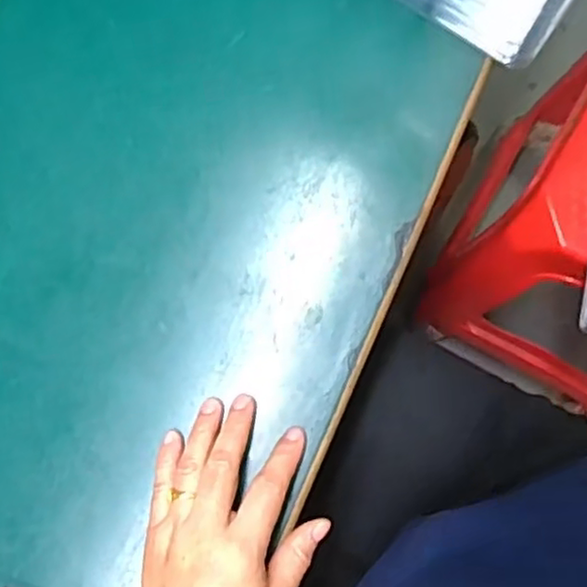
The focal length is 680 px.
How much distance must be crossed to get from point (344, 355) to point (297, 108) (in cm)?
14.8

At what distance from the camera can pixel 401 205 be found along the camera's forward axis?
1.384 ft

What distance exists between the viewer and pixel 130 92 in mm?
431

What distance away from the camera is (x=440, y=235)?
1099 millimetres

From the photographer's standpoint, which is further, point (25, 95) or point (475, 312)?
point (475, 312)

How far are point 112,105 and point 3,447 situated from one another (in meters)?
0.219

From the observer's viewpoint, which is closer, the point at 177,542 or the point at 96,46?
the point at 177,542

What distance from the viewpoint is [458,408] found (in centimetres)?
53.7

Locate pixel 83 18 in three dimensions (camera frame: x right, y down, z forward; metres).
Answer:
(-0.130, -0.165, 0.442)

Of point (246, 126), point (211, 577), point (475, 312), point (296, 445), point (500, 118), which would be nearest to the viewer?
point (211, 577)

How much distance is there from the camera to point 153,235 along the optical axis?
0.422 meters

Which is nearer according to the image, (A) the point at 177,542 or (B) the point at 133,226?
(A) the point at 177,542

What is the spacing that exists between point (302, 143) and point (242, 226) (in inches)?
2.34

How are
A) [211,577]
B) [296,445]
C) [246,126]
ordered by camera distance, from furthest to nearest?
[246,126]
[296,445]
[211,577]

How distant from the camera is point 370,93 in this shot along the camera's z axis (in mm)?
427

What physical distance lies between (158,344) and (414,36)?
0.765 feet

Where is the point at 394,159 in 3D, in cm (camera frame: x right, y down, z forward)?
(5.7, -7.5, 42.6)

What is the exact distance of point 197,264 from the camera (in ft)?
1.375

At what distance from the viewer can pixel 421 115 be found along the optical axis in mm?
428

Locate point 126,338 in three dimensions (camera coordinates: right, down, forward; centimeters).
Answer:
(-10.2, 2.8, 40.9)

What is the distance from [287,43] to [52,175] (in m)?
0.162

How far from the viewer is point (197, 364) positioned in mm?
407

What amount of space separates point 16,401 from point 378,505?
0.952 feet
